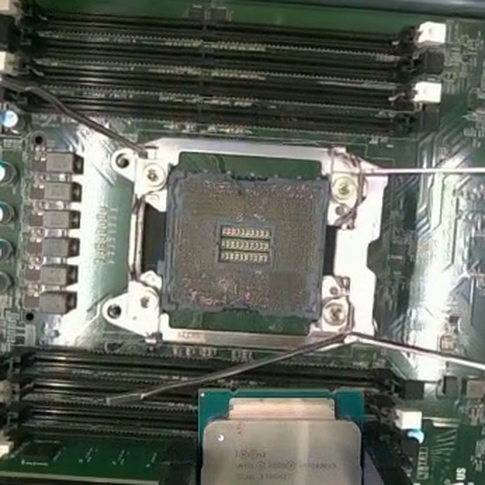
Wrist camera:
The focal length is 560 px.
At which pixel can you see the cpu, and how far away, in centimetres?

(x=280, y=468), 14.4 cm

